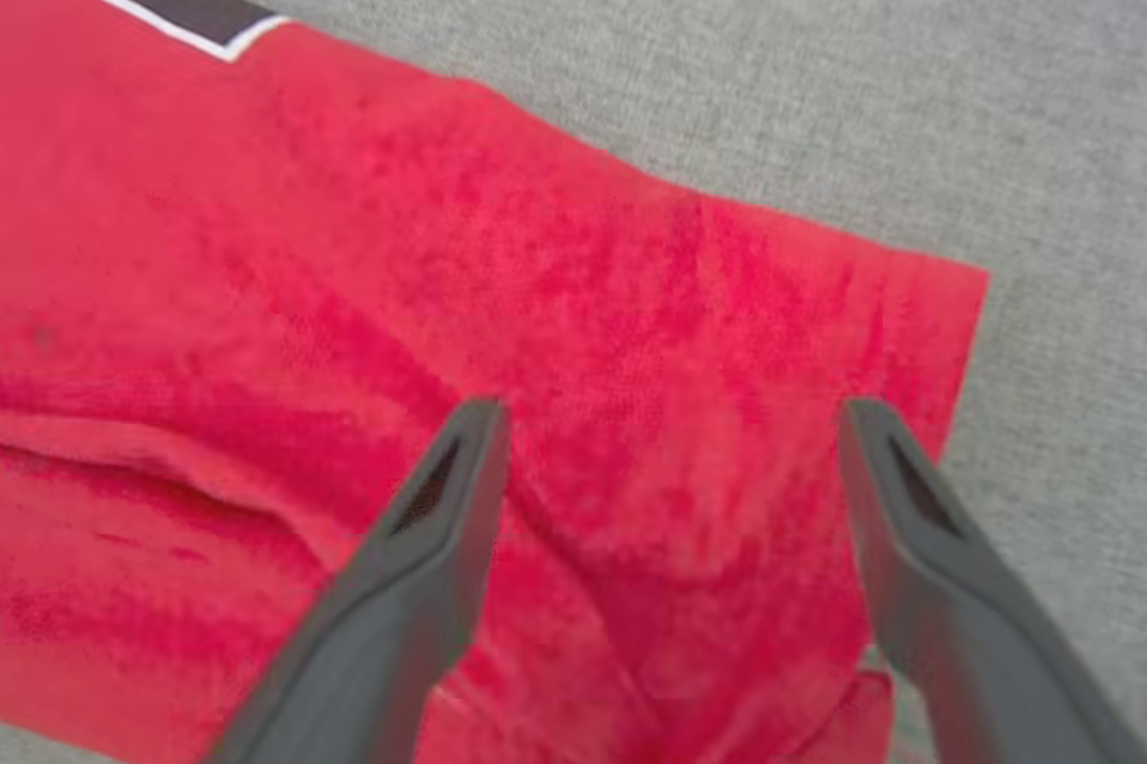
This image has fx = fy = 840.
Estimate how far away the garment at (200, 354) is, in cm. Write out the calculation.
True size: about 14.9 cm
Edges: (58, 739), (320, 30)
Size in the image = sqrt((320 - 58)^2 + (739 - 30)^2) = 756 px
Distance from the camera = focal length * true size / size in the image = 840 * 14.9 / 756 = 16.6 cm
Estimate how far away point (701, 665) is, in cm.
15.5
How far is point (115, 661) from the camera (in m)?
0.161
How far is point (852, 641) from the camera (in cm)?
14.7
